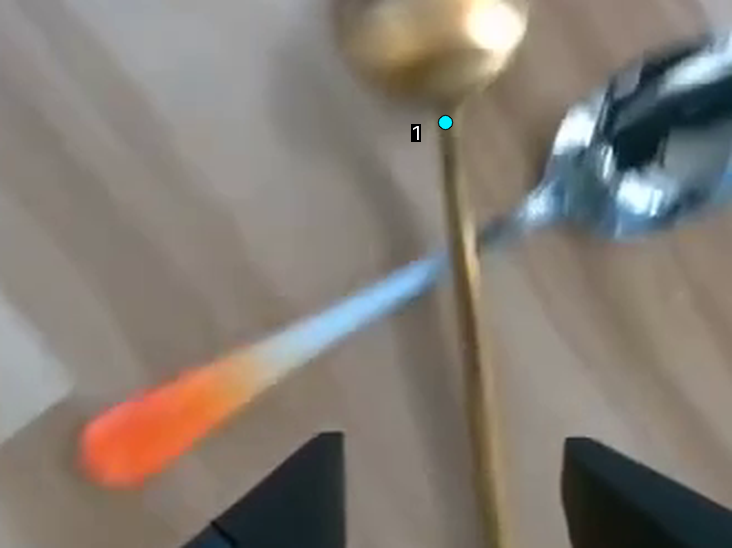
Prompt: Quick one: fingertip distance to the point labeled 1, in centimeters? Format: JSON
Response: {"answer_cm": 8.0}

